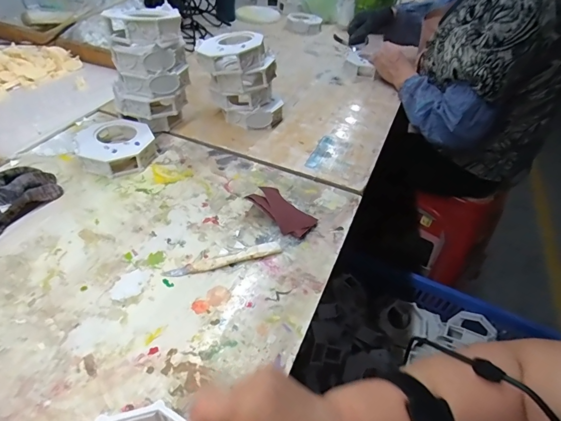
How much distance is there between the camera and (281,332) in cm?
37.8

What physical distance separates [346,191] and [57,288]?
1.362 feet

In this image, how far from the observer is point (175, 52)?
0.574 meters

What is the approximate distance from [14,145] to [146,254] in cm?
34.4

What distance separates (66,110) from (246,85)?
0.348 meters

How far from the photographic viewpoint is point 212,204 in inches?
20.51

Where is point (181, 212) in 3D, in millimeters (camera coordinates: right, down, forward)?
(-143, 3, 503)

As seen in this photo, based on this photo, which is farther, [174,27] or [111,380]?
[174,27]

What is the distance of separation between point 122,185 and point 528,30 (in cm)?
71.1

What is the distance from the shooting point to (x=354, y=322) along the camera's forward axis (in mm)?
973

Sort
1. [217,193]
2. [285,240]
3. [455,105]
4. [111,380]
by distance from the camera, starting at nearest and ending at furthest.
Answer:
[111,380] < [285,240] < [217,193] < [455,105]

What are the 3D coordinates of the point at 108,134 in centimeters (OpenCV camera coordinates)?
(-31.2, -13.9, 63.4)

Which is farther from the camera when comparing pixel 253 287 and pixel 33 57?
pixel 33 57

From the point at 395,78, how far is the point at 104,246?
75.1cm

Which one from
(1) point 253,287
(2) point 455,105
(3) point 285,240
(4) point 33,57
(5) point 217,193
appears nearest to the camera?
(1) point 253,287

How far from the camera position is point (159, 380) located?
333 mm

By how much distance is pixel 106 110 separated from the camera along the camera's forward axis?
0.688m

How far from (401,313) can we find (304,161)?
606mm

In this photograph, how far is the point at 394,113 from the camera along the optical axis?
0.793 metres

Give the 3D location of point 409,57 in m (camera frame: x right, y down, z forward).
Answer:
(0.362, -0.431, 0.980)

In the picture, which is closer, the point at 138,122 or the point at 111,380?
the point at 111,380

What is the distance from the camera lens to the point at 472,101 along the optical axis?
657 millimetres

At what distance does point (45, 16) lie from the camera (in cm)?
93.0
